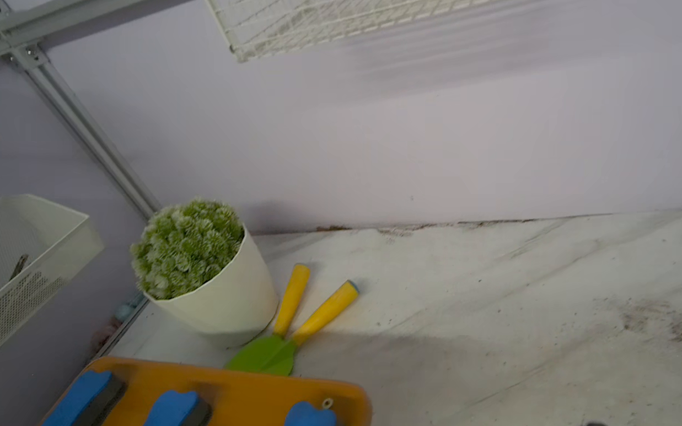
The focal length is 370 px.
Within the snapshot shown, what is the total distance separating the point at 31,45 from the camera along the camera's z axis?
2.098 feet

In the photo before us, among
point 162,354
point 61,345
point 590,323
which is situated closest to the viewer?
point 590,323

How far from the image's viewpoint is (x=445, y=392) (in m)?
0.37

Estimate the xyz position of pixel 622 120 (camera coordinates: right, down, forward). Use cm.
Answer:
(32.1, -9.9, 38.2)

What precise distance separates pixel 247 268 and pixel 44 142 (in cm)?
43.2

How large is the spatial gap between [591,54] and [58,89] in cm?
77.1

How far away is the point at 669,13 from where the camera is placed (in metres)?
0.32

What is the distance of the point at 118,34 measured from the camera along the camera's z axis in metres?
0.58

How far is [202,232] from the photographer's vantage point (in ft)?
1.60

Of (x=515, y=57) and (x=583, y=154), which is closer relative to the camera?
(x=515, y=57)

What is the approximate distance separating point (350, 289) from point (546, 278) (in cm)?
25.0

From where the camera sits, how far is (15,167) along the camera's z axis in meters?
0.65

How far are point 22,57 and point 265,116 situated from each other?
375 mm

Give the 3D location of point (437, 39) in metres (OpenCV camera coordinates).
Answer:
(0.110, -0.179, 0.413)

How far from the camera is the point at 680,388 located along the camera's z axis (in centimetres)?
28.1

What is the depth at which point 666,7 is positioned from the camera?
316 millimetres

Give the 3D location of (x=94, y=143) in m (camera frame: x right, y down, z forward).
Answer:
(-0.414, -0.108, 0.725)

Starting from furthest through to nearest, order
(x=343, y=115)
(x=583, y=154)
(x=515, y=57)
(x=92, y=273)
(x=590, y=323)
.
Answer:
1. (x=92, y=273)
2. (x=343, y=115)
3. (x=583, y=154)
4. (x=515, y=57)
5. (x=590, y=323)

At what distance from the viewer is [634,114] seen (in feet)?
1.23

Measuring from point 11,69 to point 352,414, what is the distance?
2.370 ft

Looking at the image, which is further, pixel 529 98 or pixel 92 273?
pixel 92 273

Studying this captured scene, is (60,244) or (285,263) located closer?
(60,244)

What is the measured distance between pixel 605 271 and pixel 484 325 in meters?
0.16
